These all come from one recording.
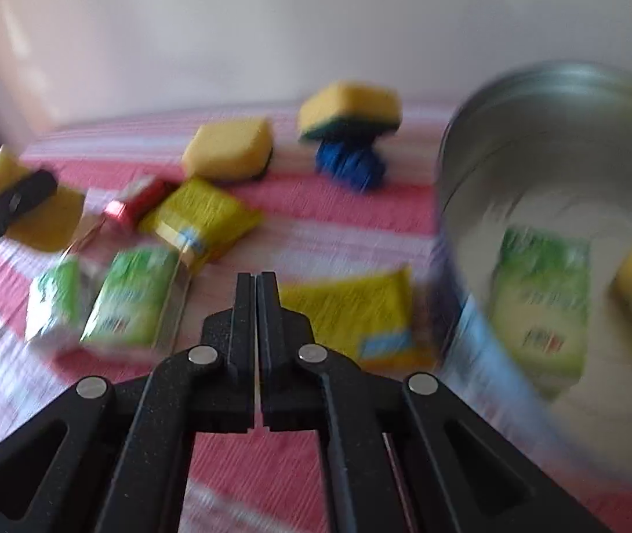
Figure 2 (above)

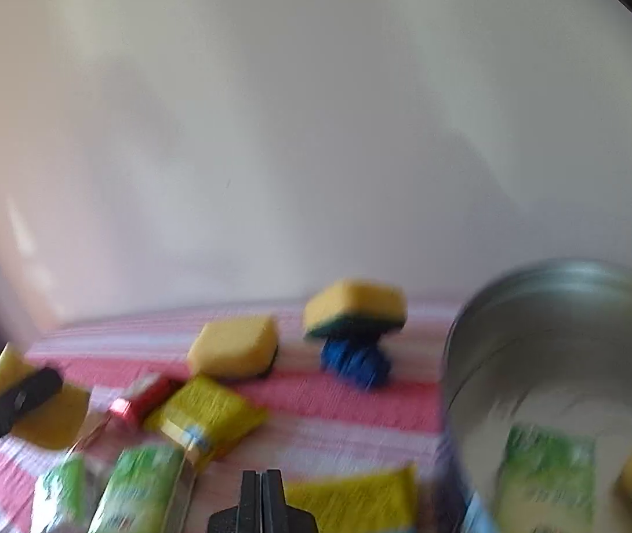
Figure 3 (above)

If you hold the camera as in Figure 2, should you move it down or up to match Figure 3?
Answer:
Up
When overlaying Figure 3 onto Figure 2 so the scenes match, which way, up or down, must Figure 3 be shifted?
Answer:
Up
